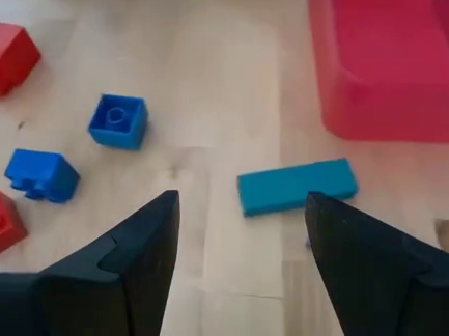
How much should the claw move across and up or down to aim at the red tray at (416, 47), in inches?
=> The sideways and vertical offset from the gripper's axis to the red tray at (416, 47) is 6.3 inches right and 1.7 inches up.
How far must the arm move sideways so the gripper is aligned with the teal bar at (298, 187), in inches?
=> With respect to the gripper tips, the lateral displacement of the teal bar at (298, 187) is 1.7 inches right.
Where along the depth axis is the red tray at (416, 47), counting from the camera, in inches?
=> From where the picture was taken, the red tray at (416, 47) is about 11.0 inches away.
